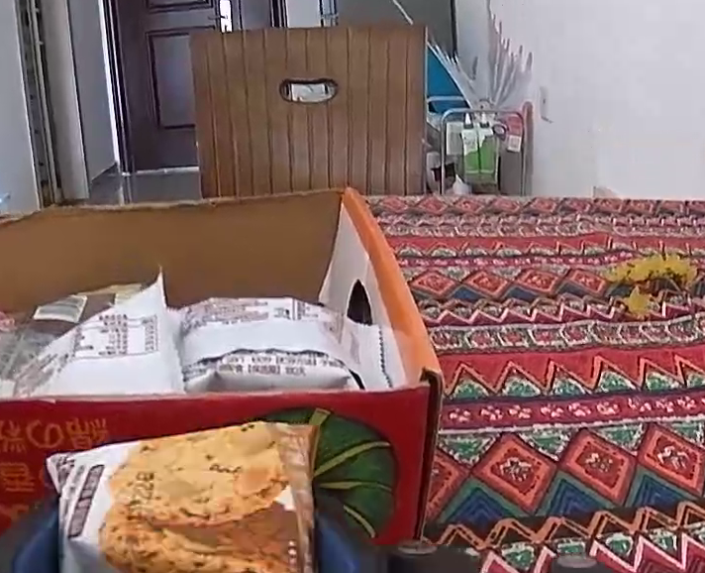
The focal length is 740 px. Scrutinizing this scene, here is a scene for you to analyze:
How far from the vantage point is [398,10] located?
116.01 inches

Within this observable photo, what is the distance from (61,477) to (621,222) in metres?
0.585

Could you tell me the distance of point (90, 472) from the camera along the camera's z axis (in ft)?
0.430

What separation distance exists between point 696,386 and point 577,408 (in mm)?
75

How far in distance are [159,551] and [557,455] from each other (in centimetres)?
20.6

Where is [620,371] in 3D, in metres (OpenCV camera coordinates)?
(0.135, 0.039, 0.350)

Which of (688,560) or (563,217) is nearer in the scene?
(688,560)

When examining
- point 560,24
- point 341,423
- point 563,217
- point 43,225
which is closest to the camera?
point 341,423

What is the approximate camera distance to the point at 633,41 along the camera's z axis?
130.7cm

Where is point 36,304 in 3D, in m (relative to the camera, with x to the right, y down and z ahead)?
(-0.181, 0.009, 0.396)

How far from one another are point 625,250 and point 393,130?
706 mm

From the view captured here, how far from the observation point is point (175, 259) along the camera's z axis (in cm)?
39.6

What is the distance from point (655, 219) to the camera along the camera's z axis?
0.646 m

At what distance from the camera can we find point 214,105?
3.907ft

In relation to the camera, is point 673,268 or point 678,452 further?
point 673,268

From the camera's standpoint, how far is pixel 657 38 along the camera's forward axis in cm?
120.0

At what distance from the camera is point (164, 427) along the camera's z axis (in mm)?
183

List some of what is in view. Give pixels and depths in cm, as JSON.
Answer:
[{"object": "cookie packet", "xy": [196, 537], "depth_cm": 11.7}, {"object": "worktop", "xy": [681, 418], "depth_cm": 30.8}]
